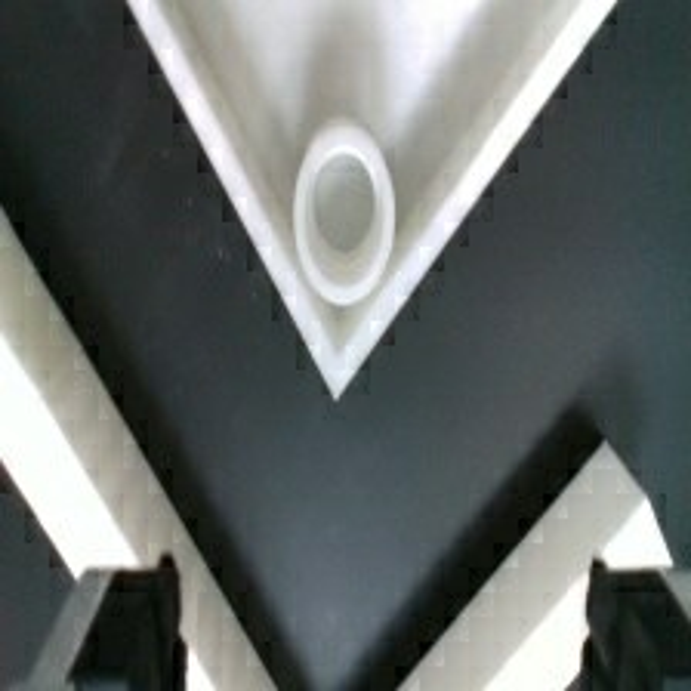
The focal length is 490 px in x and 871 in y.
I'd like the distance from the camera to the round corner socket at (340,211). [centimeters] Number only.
17.4
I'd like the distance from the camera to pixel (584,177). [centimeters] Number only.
18.1
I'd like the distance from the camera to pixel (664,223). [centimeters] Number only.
18.6
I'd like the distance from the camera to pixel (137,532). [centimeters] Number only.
17.1
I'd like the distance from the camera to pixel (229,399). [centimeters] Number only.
18.9
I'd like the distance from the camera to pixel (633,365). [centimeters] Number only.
19.5
